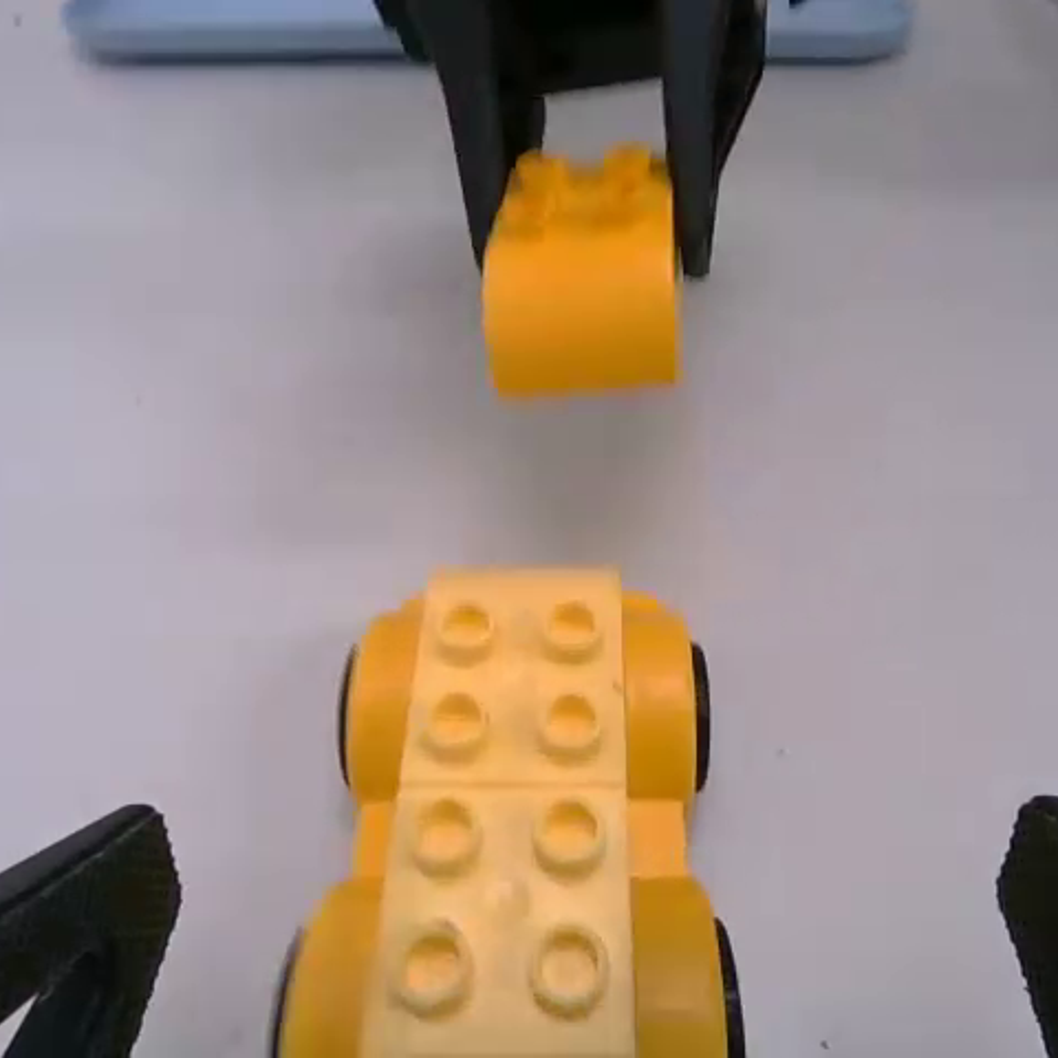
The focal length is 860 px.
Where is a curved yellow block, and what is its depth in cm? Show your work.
Location: (580, 252)
Edge pixels: (483, 271), (675, 271)
Apparent size = 675 − 483 = 192 px
Real size ≈ 3.2 cm
Depth = focal length × real size / apparent size = 860 × 3.2 / 192 = 14.3 cm
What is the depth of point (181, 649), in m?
0.18
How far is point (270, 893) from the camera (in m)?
0.15
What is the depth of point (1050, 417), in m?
0.23
